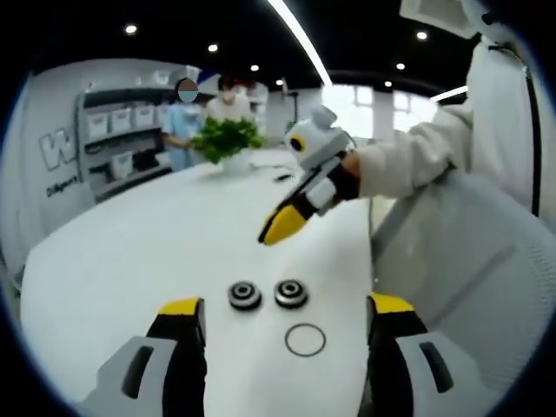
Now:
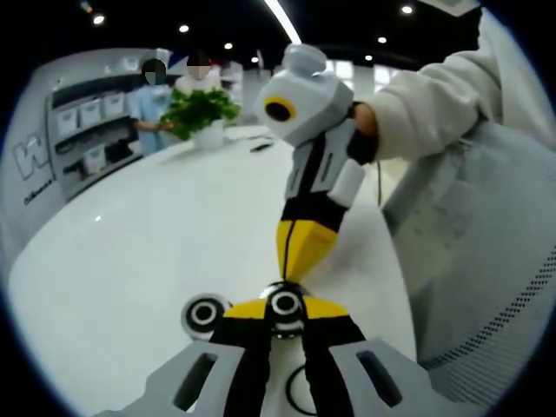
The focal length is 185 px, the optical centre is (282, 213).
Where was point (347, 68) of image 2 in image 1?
[367, 93]
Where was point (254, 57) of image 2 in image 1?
[278, 80]
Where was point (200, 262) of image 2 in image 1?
[236, 264]
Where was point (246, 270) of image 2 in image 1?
[268, 270]
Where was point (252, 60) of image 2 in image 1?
[277, 82]
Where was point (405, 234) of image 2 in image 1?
[387, 256]
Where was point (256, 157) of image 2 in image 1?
[278, 186]
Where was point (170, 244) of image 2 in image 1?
[213, 251]
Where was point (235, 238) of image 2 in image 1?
[262, 250]
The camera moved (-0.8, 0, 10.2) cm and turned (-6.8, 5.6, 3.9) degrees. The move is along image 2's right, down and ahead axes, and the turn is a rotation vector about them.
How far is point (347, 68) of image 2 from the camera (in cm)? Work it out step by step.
In image 1: (367, 93)
Lens distortion: too large to triangulate
Depth ≈ 340.7 cm
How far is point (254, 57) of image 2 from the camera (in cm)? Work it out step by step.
In image 1: (278, 80)
Lens distortion: too large to triangulate
Depth ≈ 350.1 cm
